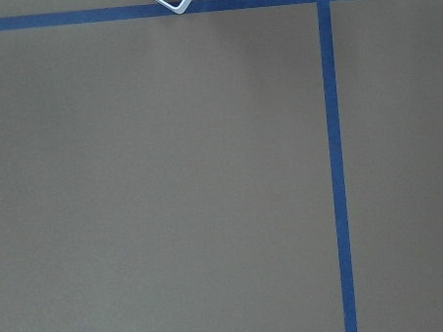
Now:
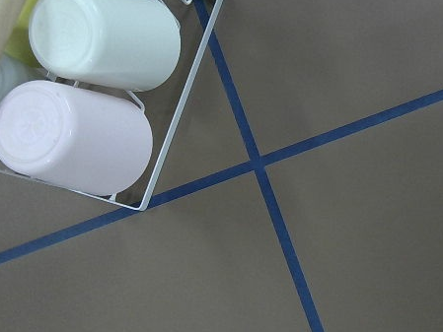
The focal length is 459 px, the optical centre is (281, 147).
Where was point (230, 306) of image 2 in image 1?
[253, 144]
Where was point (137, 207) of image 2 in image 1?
[175, 6]
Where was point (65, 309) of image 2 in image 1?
[71, 100]
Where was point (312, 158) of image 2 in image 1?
[386, 6]
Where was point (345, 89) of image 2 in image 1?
out of view
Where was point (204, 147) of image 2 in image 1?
out of view
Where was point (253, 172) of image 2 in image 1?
[315, 4]
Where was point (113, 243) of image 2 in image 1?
[138, 42]
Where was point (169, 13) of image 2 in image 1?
out of view
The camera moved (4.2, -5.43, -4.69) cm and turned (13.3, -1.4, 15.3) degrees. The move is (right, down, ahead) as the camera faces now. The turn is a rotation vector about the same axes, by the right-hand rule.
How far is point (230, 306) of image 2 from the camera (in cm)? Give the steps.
Match in image 1: (253, 144)
Lens distortion: small
Corrected for the turn = (253, 144) rotated by (-13.3, 1.4, -15.3) degrees = (278, 257)
Shift in y = 257 − 306 = -49 px
Pixels from centre = 257 − 147 = 110 px
Depth = (focal length × move down − pixels from centre × move ahead) ÷ shift = (459 × (-5.43) − 110 × (-4.69)) ÷ (-49) = (-2492.37 − (-515.9)) ÷ (-49) = -1976.47 ÷ (-49) = 40.3 cm
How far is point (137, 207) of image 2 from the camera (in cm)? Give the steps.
Match in image 1: (175, 6)
Lens distortion: small
Corrected for the turn = (175, 6) rotated by (-13.3, 1.4, -15.3) degrees = (172, 146)
Shift in y = 146 − 207 = -61 px
Pixels from centre = 146 − 147 = -1 px
Depth = (focal length × move down − pixels from centre × move ahead) ÷ shift = (459 × (-5.43) − (-1) × (-4.69)) ÷ (-61) = (-2492.37 − 4.69) ÷ (-61) = -2497.06 ÷ (-61) = 40.9 cm
